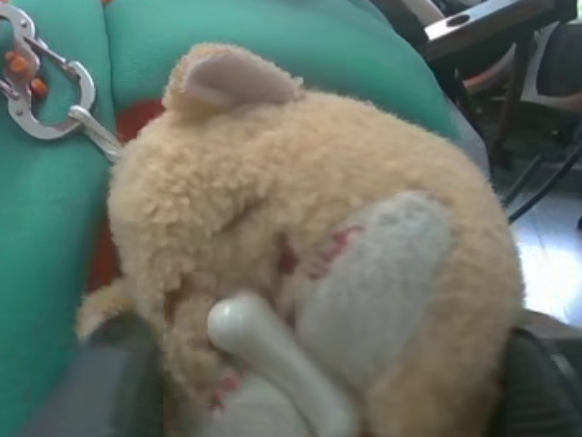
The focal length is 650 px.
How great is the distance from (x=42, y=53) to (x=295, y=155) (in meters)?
0.05

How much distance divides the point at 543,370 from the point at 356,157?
3.5 cm

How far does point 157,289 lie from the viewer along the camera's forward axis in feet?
0.28

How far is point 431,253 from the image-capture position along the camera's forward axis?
0.08 meters

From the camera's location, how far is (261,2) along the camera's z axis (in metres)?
0.13

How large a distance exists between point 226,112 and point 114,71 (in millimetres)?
31

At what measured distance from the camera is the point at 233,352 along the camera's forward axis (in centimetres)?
8.3

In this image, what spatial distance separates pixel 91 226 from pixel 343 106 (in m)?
0.04

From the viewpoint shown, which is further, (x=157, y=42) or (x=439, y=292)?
(x=157, y=42)

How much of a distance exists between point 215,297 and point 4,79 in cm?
5.3

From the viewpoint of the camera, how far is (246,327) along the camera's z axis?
0.08m

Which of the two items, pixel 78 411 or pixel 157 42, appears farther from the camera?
pixel 157 42

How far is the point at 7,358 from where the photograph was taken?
93mm

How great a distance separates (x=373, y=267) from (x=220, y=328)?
2.1 cm

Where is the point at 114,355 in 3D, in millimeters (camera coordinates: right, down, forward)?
(-22, 17, 79)

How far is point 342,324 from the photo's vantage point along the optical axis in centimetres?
8.2

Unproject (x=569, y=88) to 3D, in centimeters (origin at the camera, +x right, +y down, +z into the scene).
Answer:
(13.5, -6.3, 33.2)

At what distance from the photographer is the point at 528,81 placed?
0.33 meters

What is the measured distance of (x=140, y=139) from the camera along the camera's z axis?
3.64 inches

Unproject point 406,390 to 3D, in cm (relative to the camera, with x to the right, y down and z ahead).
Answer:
(1.5, 2.2, 8.3)
